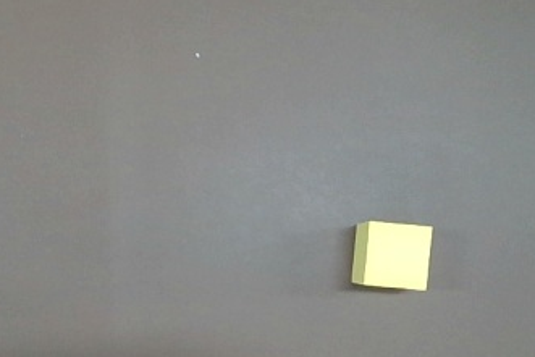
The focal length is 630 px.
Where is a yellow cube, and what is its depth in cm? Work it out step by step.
Pixel: (393, 251)
Edges: (354, 252), (429, 259)
Size in pixels = √((429 − 354)² + (259 − 252)²) = 75 px
True size ≈ 7.2 cm
Depth = focal length × true size / size in pixels = 630 × 7.2 / 75 = 60.5 cm
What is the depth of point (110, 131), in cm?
67.2
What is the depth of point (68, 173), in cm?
67.5
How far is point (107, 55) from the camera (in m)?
0.672
